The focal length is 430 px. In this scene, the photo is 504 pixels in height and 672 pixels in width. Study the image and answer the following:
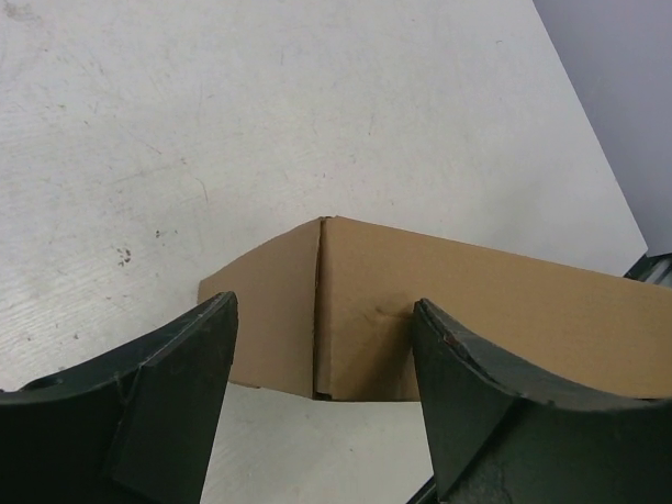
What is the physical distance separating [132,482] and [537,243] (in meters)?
0.502

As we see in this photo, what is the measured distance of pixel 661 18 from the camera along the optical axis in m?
0.565

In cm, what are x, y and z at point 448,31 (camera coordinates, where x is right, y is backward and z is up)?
(13.2, -50.4, 25.8)

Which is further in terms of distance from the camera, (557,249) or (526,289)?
(557,249)

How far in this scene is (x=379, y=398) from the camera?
0.141 m

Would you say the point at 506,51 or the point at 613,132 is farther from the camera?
the point at 613,132

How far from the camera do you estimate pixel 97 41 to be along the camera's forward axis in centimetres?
30.3

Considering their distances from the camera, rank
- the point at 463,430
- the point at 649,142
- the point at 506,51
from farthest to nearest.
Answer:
the point at 649,142 > the point at 506,51 > the point at 463,430

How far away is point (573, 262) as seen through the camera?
1.723 feet

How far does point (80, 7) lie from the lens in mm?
302

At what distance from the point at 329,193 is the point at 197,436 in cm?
28.0

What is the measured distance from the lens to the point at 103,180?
11.20 inches

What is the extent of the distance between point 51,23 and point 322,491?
1.232 feet

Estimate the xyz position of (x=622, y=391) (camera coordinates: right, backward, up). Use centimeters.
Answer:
(14.0, -20.7, -6.8)

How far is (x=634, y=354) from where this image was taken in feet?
0.715

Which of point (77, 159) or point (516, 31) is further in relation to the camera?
point (516, 31)

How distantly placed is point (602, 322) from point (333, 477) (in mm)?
215

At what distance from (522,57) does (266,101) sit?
392 mm

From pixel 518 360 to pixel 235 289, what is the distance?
165 millimetres

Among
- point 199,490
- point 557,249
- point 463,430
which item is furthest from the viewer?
point 557,249

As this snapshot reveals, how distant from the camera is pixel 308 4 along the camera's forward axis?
0.407 metres

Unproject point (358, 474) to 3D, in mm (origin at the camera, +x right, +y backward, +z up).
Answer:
(17, -326, -170)

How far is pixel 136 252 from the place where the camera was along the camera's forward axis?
28.5cm
